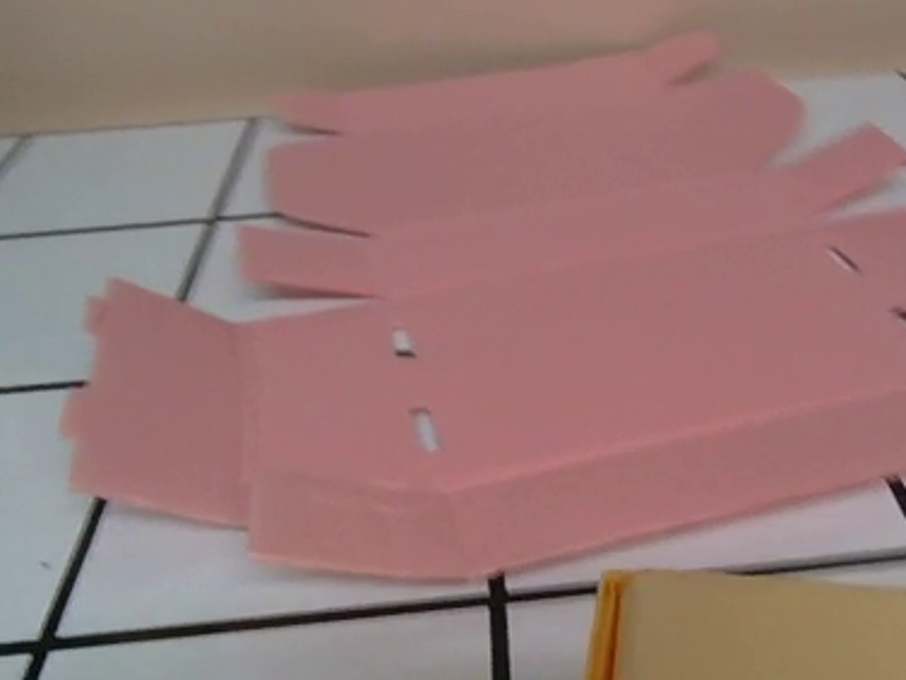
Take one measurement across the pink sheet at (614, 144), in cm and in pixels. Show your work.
Physical span ≈ 21.0 cm
Edge pixels: (273, 198), (800, 116)
Span in the image = √((800 − 273)² + (198 − 116)²) = 533 px
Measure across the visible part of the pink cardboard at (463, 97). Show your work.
Physical span ≈ 19.5 cm
Edge pixels: (288, 124), (714, 60)
Span in the image = √((714 − 288)² + (124 − 60)²) = 431 px
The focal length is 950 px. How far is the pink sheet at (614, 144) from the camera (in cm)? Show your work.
Distance = focal length × physical span / span in the image = 950 × 21.0 / 533 = 37.4 cm
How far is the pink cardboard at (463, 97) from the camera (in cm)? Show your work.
Distance = focal length × physical span / span in the image = 950 × 19.5 / 431 = 43.0 cm
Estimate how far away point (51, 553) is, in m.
0.226
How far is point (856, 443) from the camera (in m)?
0.242
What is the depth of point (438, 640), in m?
0.203
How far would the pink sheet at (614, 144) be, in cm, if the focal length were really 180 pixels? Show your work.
Distance = focal length × physical span / span in the image = 180 × 21.0 / 533 = 7.1 cm
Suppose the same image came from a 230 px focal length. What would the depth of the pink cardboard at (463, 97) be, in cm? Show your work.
Distance = focal length × physical span / span in the image = 230 × 19.5 / 431 = 10.4 cm
